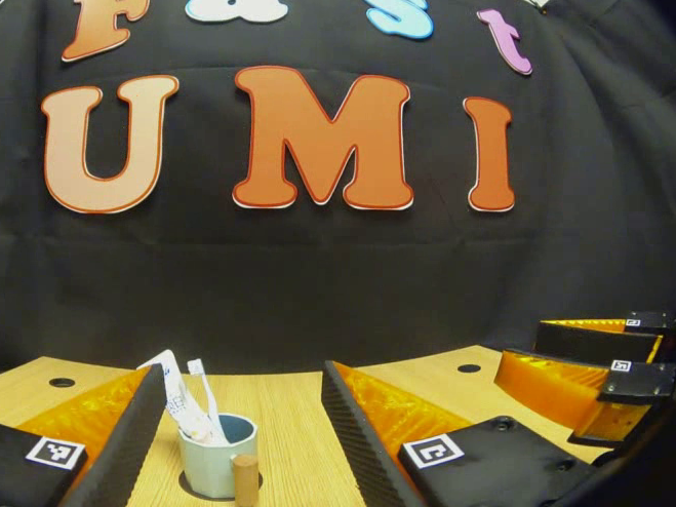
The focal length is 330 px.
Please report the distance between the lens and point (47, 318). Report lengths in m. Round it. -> 0.49 m
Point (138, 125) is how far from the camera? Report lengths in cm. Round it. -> 51 cm
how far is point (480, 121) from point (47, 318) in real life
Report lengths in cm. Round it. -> 115 cm
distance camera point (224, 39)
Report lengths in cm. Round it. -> 54 cm
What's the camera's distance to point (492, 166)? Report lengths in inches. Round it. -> 29 in
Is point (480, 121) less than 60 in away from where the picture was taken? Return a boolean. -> True
